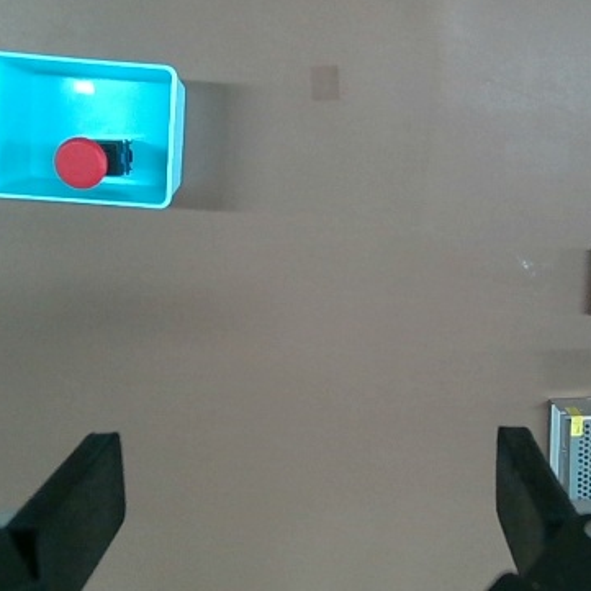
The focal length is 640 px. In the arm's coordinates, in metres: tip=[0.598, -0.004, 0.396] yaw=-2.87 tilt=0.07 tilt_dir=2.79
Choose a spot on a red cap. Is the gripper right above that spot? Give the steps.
Red cap: pixel (81, 164)
Where the gripper would land: (317, 216)
Gap right in the image ≈ -0.174 m
Gap up in the image ≈ 0.057 m
Image right, in the arm's axes = (cos(yaw), sin(yaw)) = (cos(-2.87), sin(-2.87)) = (-0.963, -0.268)
Image up, in the arm's axes = (-sin(yaw), cos(yaw)) = (0.268, -0.963)
Move = gap right * image right + gap up * image up = -0.174 * (-0.963, -0.268) + 0.057 * (0.268, -0.963) = (0.183, -0.008) m
Goal = tip + move = (0.598, -0.004) + (0.183, -0.008) = (0.781, -0.012) m
Distance to move = sqrt(0.183^2 + (-0.008)^2) = 0.183 m
Lined up (within 0.02 m)? 0.183 >= 0.02, so no
